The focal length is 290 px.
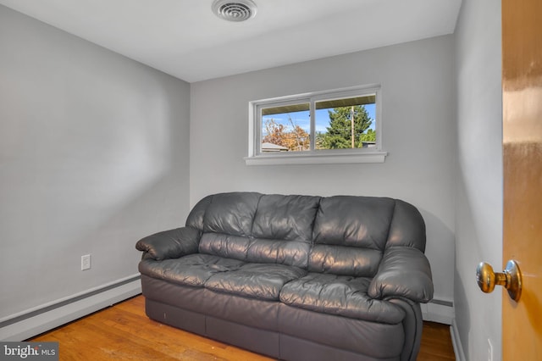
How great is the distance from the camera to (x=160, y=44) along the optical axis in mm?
2656

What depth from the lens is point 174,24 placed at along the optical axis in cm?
231

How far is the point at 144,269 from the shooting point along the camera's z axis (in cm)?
233

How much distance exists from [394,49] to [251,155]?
177cm

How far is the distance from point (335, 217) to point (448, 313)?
1.21 m

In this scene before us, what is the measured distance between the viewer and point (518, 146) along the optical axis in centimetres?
58

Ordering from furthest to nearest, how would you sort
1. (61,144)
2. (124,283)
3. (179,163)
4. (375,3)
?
(179,163), (124,283), (61,144), (375,3)

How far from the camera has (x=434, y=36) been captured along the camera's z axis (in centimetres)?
245

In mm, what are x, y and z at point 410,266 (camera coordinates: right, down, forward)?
(807, 498, 1663)

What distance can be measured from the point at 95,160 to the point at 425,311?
321 cm

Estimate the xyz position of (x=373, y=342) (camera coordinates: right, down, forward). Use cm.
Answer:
(55, 87, 154)

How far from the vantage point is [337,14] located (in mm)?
2156

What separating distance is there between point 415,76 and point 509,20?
82.4 inches

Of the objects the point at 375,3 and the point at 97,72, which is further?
the point at 97,72

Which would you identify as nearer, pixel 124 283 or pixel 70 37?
pixel 70 37

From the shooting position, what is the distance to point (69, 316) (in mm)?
2367

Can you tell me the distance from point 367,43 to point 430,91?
70cm

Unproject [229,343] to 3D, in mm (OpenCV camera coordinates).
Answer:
(-292, 1158, 2039)

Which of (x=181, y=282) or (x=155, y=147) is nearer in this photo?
(x=181, y=282)

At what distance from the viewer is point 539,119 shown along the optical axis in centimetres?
49

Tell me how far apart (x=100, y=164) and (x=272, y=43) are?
6.39ft

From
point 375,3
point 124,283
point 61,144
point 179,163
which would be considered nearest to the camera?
point 375,3

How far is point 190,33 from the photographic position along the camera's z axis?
2.45 m
